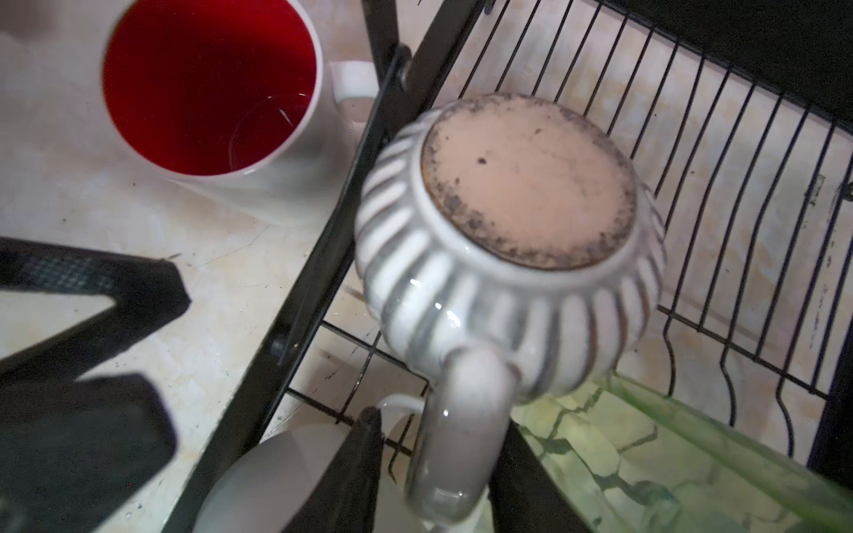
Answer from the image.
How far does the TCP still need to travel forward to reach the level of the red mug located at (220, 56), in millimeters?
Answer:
113 mm
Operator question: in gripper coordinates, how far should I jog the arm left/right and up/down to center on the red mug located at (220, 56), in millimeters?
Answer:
106 mm left; 107 mm up
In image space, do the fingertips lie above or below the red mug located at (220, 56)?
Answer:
below
